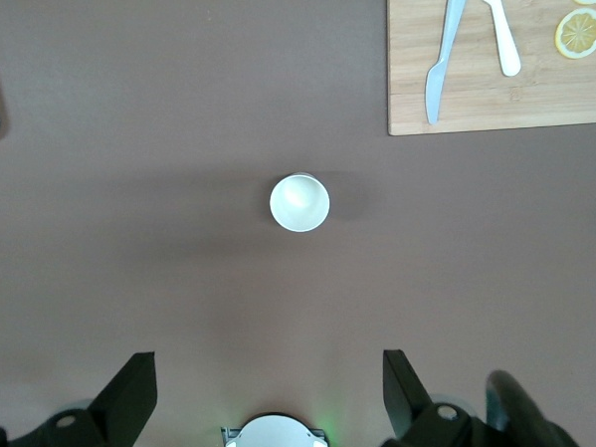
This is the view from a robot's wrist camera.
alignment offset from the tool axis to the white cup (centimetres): right by 2, up by 4
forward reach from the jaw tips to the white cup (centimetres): 41
